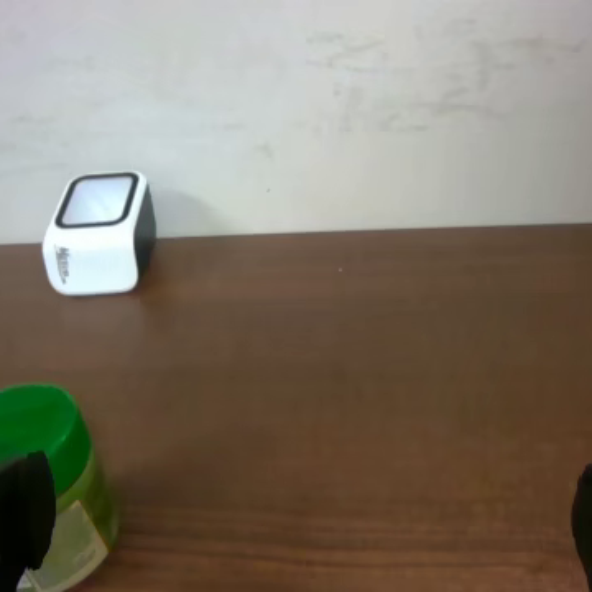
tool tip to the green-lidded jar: 0.200 m
